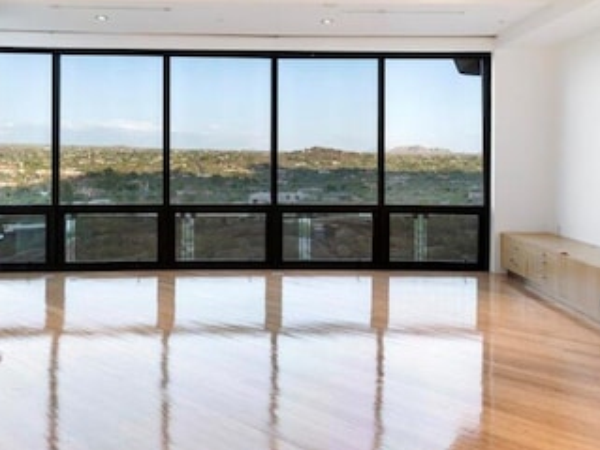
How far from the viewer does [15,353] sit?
157 inches

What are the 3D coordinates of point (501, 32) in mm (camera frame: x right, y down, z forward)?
(2488, -2400, 6444)

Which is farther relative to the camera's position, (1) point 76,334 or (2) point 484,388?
(1) point 76,334

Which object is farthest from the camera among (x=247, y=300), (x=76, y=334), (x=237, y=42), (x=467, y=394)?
(x=237, y=42)

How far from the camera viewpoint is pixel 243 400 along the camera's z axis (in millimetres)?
3356

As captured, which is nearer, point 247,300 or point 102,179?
point 247,300

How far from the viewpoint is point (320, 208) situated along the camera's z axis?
7.04m

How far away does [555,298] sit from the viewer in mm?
5866

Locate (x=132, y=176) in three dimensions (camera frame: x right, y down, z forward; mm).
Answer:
(-2209, -657, 6769)

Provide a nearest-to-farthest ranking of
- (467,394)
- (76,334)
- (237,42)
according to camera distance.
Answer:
(467,394) → (76,334) → (237,42)

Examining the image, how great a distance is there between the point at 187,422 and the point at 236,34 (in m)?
4.85

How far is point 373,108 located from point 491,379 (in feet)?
13.3

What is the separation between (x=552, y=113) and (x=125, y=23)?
541cm

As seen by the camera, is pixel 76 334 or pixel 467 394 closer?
pixel 467 394

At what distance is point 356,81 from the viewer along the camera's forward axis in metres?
6.91

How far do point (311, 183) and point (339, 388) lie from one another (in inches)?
150

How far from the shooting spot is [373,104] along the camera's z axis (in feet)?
22.8

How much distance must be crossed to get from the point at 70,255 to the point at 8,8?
3074 mm

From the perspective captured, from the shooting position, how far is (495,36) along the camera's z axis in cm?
662

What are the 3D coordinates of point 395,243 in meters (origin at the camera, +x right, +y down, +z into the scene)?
(1.25, 0.21, 7.15)

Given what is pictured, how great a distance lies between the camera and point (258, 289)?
19.7 feet

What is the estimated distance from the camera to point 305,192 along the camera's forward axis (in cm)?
702

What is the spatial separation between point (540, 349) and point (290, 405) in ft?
7.44
